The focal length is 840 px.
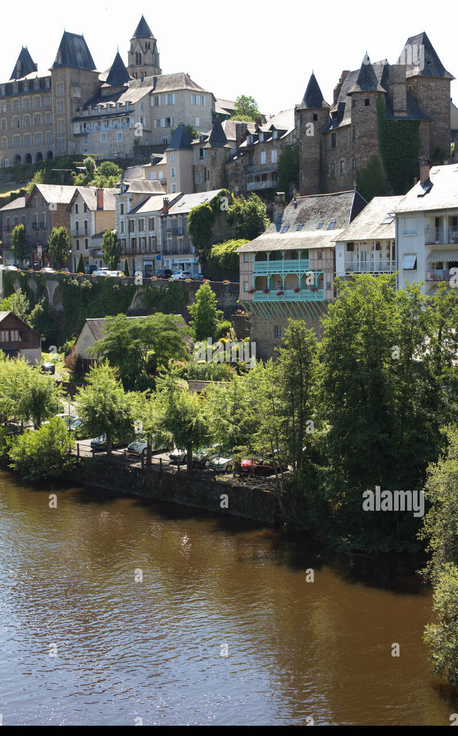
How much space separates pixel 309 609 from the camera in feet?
85.7

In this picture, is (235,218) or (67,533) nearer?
(67,533)

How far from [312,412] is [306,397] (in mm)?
630

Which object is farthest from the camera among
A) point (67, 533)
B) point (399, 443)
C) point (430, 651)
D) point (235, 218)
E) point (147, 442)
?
point (235, 218)

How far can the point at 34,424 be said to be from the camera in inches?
1859

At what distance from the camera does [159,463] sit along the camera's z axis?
41174 mm

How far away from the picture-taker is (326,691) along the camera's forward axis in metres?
21.4

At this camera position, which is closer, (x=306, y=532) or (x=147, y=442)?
(x=306, y=532)

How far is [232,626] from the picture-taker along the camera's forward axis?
82.8ft

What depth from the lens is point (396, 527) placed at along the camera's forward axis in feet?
98.6

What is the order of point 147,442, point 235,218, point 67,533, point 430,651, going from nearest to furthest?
point 430,651 < point 67,533 < point 147,442 < point 235,218

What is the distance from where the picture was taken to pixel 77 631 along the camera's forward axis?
25.3m

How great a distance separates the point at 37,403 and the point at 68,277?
3400 cm

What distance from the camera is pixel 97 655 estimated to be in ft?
78.0

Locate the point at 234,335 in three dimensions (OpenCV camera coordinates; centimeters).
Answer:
(41, -223, 5791)

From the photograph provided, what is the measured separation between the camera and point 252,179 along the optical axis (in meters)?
76.6

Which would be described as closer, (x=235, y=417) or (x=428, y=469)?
(x=428, y=469)

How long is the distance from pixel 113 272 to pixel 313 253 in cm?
3048

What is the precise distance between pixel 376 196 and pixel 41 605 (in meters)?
40.9

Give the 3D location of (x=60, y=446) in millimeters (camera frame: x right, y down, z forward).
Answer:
(-8658, 4057, 43376)

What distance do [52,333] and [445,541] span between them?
5959 cm

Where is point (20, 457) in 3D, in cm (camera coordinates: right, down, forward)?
(-1084, 466, 4373)

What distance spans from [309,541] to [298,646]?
850 cm
